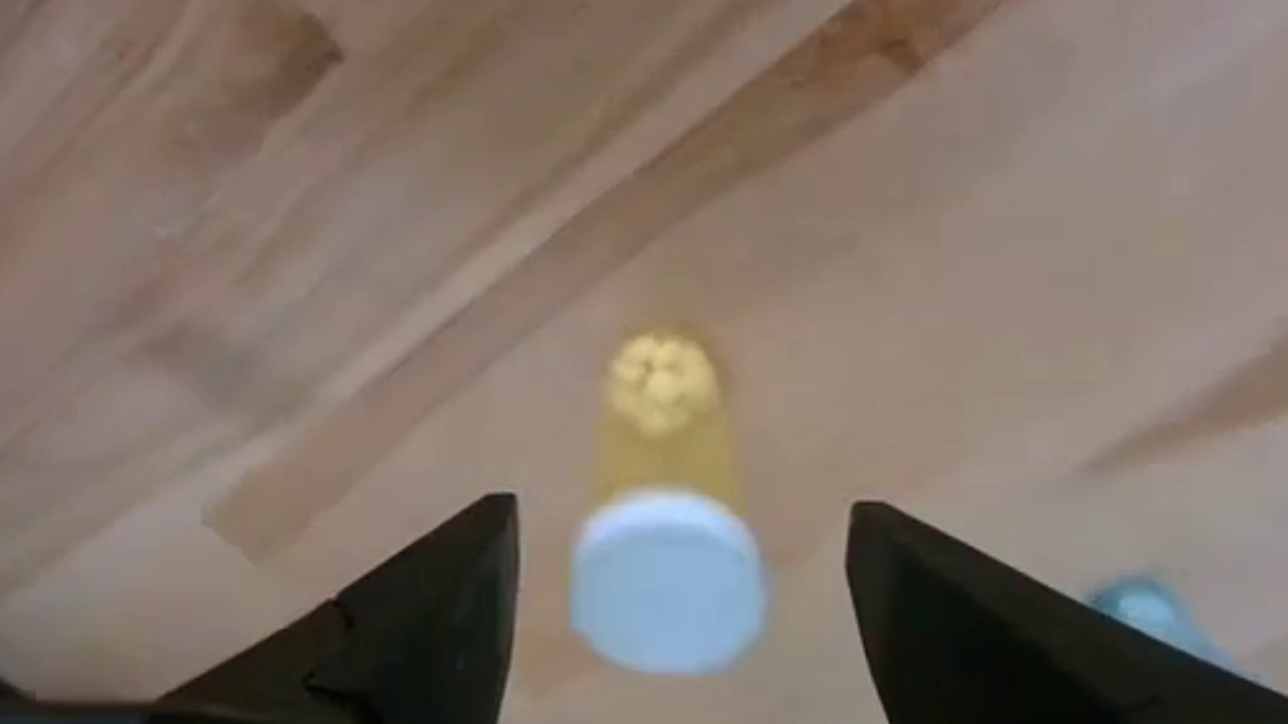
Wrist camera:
**Along the viewing direction, how far away is the white cap, in cm?**
10.3

**How wide is the white cap from the gripper's point of view, in cm?**
2.5

